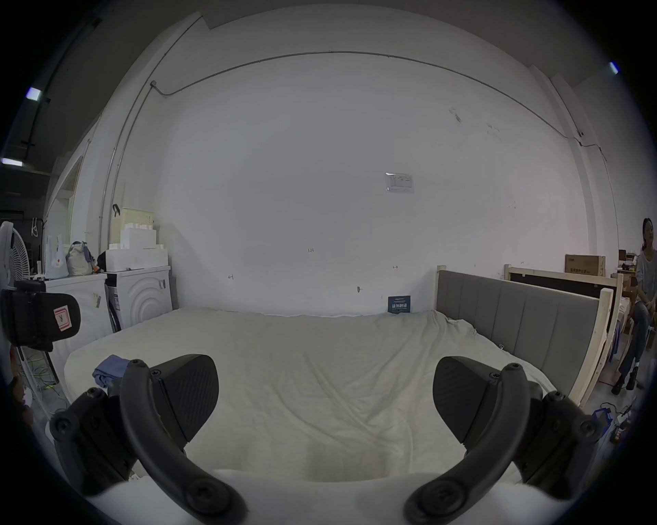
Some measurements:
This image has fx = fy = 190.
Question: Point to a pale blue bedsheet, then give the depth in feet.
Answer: I can't spot any pale blue bedsheet.

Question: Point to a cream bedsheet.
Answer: 320,373

